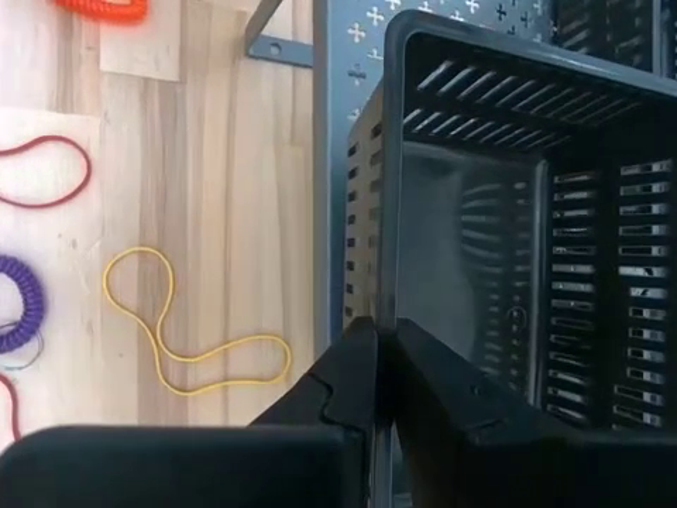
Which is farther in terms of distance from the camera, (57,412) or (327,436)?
(57,412)

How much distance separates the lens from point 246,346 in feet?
0.948

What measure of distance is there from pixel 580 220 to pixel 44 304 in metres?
0.259

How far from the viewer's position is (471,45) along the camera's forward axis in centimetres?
10.6

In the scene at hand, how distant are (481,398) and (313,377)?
0.026m

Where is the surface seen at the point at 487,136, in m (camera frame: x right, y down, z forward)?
(0.051, -0.041, 0.157)

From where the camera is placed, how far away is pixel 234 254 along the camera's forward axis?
28.7 centimetres

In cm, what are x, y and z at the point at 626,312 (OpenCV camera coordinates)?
(9.6, 1.9, 14.9)

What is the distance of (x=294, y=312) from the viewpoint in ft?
0.994

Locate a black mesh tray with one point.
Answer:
(540, 242)

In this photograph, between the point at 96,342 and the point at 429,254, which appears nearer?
the point at 429,254

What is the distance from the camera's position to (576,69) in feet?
0.379

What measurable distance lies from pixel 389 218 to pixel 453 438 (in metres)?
0.050

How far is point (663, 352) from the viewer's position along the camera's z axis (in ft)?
0.451

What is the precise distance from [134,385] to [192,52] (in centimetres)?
19.9

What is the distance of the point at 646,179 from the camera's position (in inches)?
5.66

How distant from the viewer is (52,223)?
0.245m

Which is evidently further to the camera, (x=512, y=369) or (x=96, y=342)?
(x=96, y=342)
